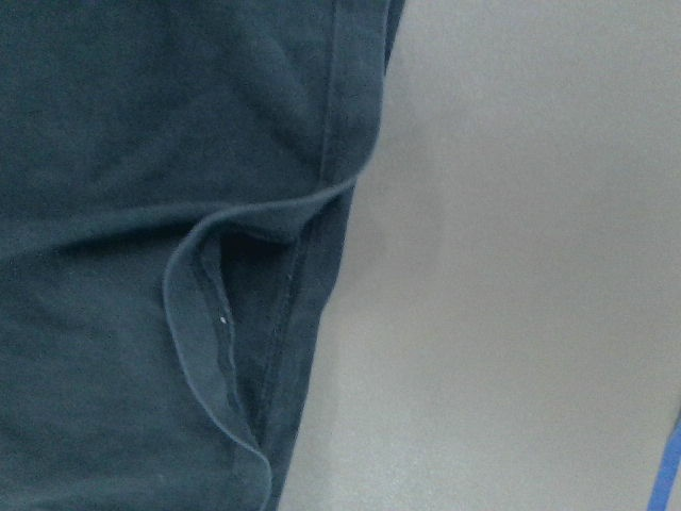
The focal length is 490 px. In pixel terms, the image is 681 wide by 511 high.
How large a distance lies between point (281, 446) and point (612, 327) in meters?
0.17

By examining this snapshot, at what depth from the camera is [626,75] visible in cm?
22.2

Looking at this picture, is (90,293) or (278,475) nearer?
(90,293)

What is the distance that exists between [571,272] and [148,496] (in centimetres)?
22.5

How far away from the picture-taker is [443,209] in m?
0.23

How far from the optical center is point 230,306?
0.22 meters

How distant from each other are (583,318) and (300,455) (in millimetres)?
152

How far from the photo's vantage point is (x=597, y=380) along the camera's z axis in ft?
0.79

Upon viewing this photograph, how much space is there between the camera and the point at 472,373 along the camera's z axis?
0.24 meters

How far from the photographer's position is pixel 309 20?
20.5cm

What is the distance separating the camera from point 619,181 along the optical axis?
0.23 metres

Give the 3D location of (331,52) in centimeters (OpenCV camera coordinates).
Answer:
(-0.4, -8.4, 20.6)

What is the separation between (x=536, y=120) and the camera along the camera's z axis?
0.22 m

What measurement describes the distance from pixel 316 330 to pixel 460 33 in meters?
0.15

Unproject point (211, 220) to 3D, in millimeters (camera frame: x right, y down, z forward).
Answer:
(-56, -14, 209)

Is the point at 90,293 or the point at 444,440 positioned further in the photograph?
the point at 444,440

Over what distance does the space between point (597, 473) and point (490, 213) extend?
145 millimetres

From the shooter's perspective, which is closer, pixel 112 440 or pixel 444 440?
pixel 112 440

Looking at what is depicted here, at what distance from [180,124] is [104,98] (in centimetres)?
3.2

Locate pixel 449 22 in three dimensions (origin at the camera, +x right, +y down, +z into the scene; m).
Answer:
(0.047, -0.101, 0.214)

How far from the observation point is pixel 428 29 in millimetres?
214
